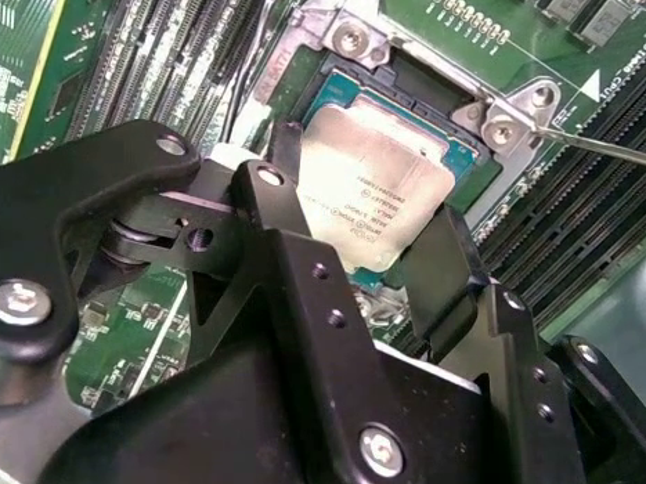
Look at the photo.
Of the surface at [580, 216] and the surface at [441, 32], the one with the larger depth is the surface at [580, 216].
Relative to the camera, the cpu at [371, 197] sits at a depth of 154 mm.
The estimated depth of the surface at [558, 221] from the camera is 159 mm.
